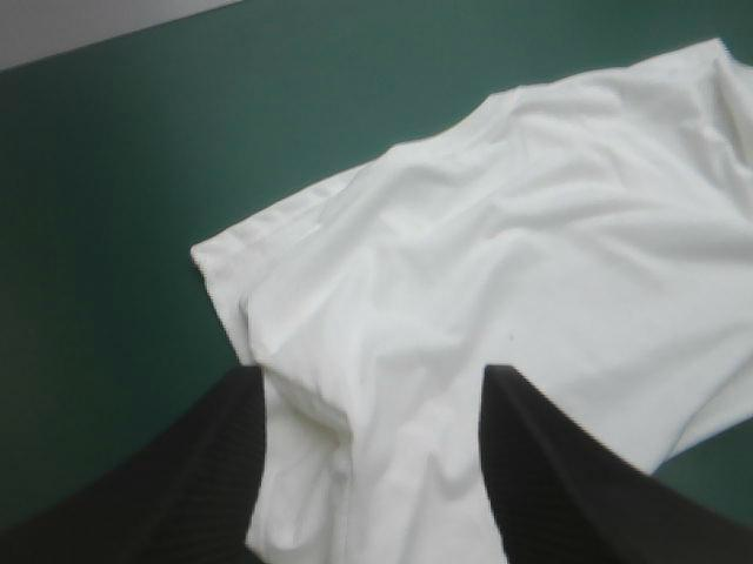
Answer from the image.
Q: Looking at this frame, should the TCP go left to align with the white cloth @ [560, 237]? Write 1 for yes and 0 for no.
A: 0
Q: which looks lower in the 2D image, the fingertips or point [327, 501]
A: In the 2D image, point [327, 501] appears lower than the fingertips.
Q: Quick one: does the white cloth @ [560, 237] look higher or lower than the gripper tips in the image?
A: The white cloth @ [560, 237] is higher in the image.
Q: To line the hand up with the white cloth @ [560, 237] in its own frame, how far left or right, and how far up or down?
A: The sideways and vertical offset from the gripper's axis to the white cloth @ [560, 237] is 0.156 meters right and 0.086 meters down.
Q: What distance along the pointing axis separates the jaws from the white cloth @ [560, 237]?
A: The forward distance from the fingertips along the gripper's axis to the white cloth @ [560, 237] is 0.349 meters.
